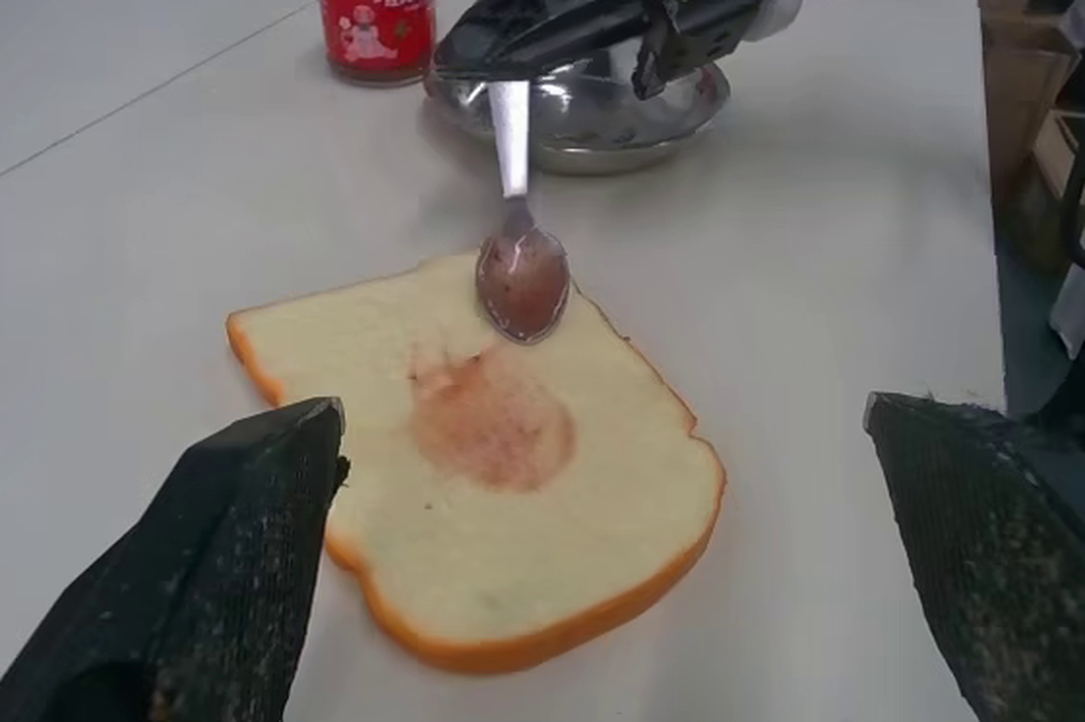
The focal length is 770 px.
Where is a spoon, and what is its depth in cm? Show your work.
Position in the image: (524, 262)
Edges: (522, 82), (522, 343)
Apparent span = 343 - 82 = 261 px
Real span ≈ 8.1 cm
Depth = focal length · real span / apparent span = 770 · 8.1 / 261 = 23.9 cm
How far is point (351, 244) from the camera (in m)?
0.285
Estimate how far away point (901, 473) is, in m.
0.095
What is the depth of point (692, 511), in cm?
18.9
